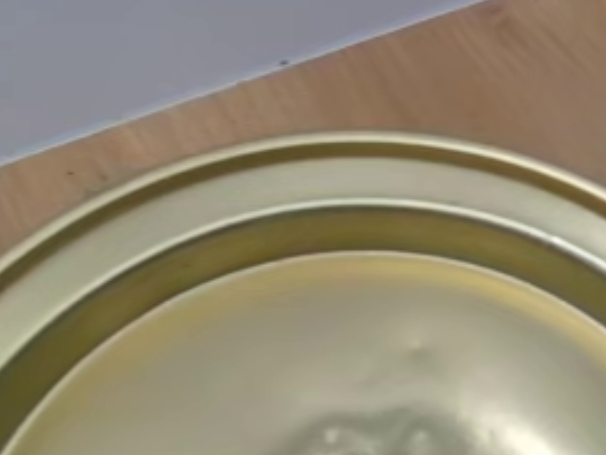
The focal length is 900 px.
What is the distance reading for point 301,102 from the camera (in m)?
0.312

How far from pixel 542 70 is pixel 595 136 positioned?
1.27 inches

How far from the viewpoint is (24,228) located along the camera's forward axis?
29.6 centimetres

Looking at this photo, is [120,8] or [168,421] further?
[120,8]

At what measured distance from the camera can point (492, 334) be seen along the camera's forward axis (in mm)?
165

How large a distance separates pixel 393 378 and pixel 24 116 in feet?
0.578

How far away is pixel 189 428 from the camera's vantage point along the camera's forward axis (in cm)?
16.6

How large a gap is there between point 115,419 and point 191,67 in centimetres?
16.3

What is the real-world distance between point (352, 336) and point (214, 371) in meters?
0.026

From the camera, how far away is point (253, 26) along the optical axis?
0.301 m

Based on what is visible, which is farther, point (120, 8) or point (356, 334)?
point (120, 8)

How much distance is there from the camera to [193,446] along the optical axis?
16.4cm

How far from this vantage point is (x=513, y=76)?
0.309m

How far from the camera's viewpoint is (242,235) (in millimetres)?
171

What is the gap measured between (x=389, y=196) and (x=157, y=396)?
0.184 feet

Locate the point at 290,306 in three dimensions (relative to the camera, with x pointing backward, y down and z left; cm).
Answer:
(-17.1, 1.5, 0.2)

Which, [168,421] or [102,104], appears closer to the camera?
[168,421]

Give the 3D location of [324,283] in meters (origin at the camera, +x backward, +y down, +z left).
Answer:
(-0.172, 0.011, -0.004)

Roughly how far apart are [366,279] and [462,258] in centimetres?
1.9

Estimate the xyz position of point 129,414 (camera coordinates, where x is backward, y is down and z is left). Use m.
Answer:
(-0.168, 0.034, 0.031)

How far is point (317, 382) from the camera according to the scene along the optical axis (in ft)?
0.544
